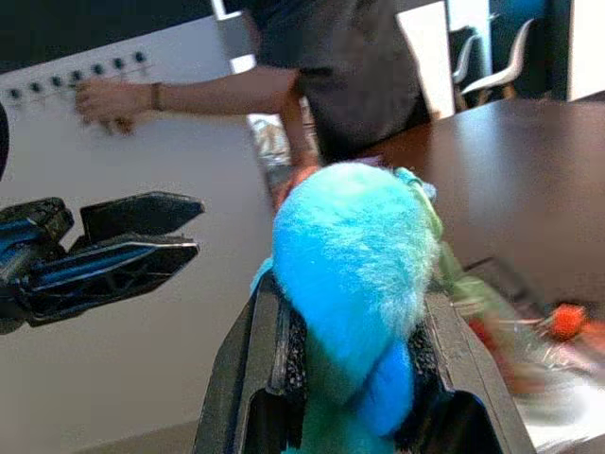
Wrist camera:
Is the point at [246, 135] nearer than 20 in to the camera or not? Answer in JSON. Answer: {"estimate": false}
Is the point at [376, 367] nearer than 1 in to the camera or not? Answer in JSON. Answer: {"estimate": false}
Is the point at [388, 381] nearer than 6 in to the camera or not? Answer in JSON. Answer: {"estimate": true}
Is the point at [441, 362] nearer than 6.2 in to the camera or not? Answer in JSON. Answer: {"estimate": true}
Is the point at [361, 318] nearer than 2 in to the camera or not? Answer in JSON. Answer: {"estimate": false}
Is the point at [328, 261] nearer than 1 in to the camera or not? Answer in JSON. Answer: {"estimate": false}
